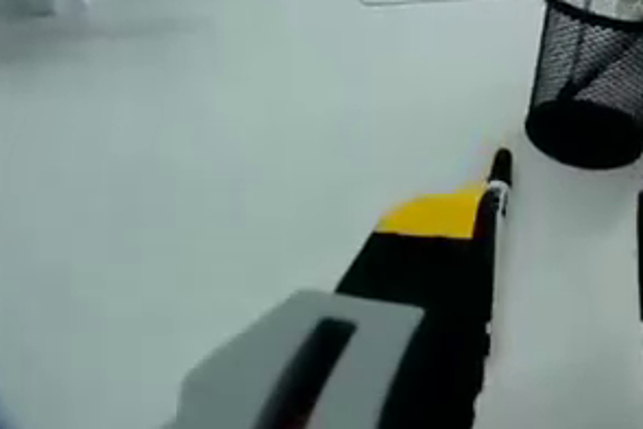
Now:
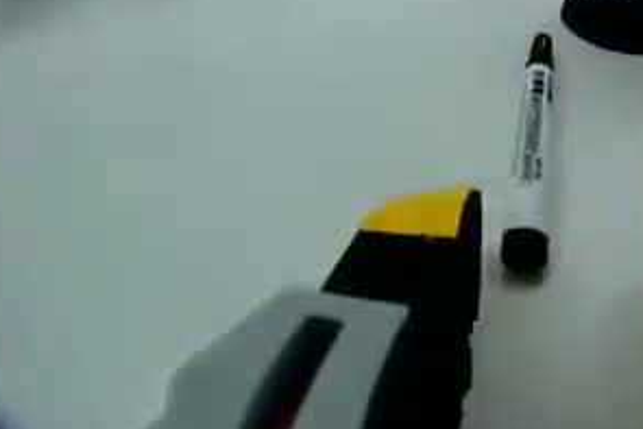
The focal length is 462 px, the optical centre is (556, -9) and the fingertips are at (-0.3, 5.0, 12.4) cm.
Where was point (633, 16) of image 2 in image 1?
[592, 128]
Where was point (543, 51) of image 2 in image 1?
[503, 167]
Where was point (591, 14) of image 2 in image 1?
[553, 124]
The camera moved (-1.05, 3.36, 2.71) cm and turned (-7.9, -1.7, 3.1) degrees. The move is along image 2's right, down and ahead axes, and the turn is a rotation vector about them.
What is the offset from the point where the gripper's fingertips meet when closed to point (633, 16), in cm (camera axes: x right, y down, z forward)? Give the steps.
Same point in image 1: (592, 128)
Lens distortion: too large to triangulate
Estimated depth ≈ 24.2 cm
Right of the camera = (x - centre x) × depth / focal length = (633 - 556) × 24.2 / 462 = 4.0 cm
Down from the camera = (y - centre y) × depth / focal length = (16 - (-9)) × 24.2 / 462 = 1.3 cm
From the fingertips = (right, down, depth) - fingertips = (4.0, 1.3, 24.2) - (-0.3, 5.0, 12.4) = (4.3, -3.7, 11.8) cm
Between the fingers? no
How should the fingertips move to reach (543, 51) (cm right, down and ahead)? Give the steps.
Same point in image 1: (503, 167)
Lens distortion: too large to triangulate
Estimated depth ≈ 22.1 cm
Right of the camera = (x - centre x) × depth / focal length = (543 - 556) × 22.1 / 462 = -0.6 cm
Down from the camera = (y - centre y) × depth / focal length = (51 - (-9)) × 22.1 / 462 = 2.9 cm
From the fingertips = (right, down, depth) - fingertips = (-0.6, 2.9, 22.1) - (-0.3, 5.0, 12.4) = (-0.3, -2.1, 9.7) cm
Between the fingers? no
